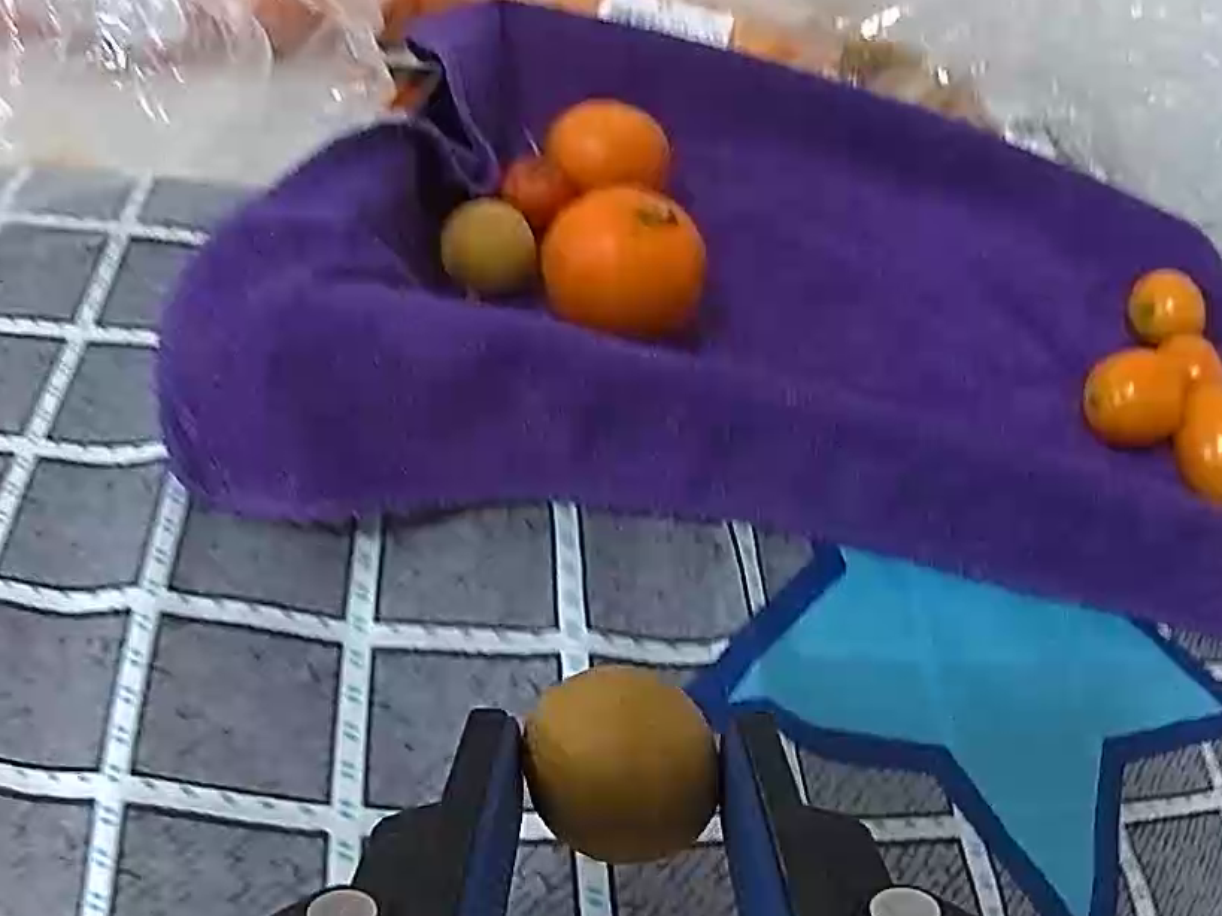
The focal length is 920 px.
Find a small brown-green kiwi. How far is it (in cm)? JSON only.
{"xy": [622, 764], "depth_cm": 10.9}
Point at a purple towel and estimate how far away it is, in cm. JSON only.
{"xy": [858, 306], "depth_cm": 27.8}
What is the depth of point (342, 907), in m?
0.075
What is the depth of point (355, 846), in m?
0.144
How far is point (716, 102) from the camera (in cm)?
32.6
